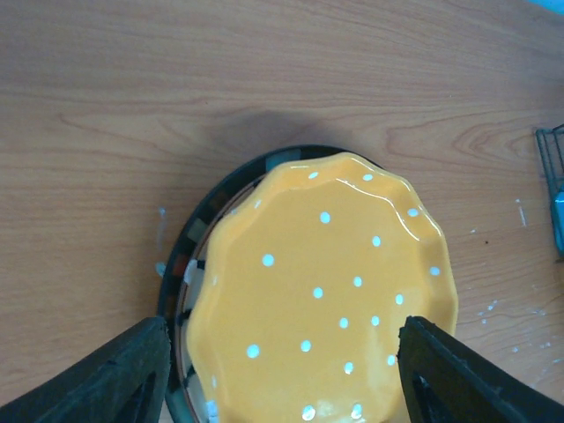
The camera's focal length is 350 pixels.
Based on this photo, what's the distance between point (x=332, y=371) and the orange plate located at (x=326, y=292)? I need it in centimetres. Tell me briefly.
~4.9 cm

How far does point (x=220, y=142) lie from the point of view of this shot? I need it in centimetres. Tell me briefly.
Depth: 23.1 cm.

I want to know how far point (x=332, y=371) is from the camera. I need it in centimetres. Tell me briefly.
Maybe 21.4 cm.

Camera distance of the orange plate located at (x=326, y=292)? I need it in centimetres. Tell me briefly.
Approximately 21.7 cm.

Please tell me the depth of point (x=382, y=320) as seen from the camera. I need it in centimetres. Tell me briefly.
Maybe 23.7 cm.

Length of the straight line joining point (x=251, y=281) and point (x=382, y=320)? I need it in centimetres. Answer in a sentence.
My estimate is 10.4 cm.

